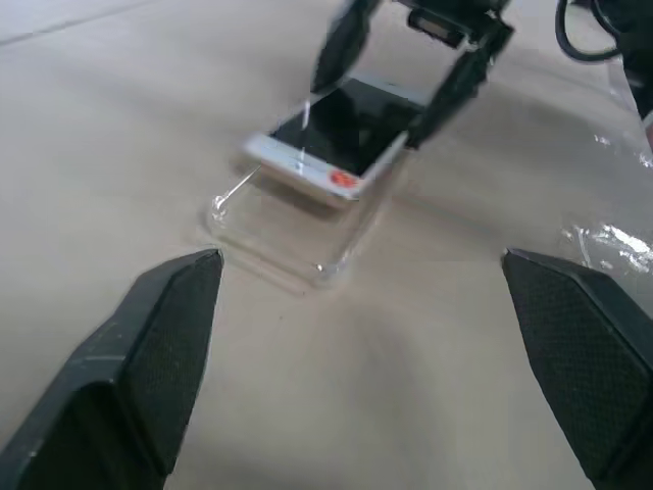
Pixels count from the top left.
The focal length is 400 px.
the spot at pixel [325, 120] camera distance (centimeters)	20.4
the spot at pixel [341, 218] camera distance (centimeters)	17.7
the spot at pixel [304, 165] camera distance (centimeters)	17.6
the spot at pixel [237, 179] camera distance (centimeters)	18.1
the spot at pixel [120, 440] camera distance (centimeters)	5.8
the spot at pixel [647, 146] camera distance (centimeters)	29.5
